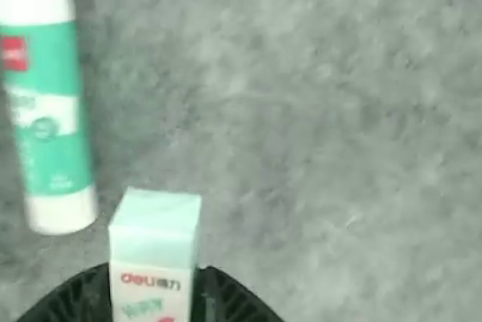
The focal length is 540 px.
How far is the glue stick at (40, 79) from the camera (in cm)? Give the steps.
True span ≈ 2.0 cm
Endpoints: (5, 85), (81, 74)
Span in the image = √((81 − 5)² + (85 − 74)²) = 77 px
Distance = focal length × true span / span in the image = 540 × 2.0 / 77 = 14.0 cm
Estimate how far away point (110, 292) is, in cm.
12.5
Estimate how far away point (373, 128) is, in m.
0.165
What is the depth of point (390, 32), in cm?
15.3
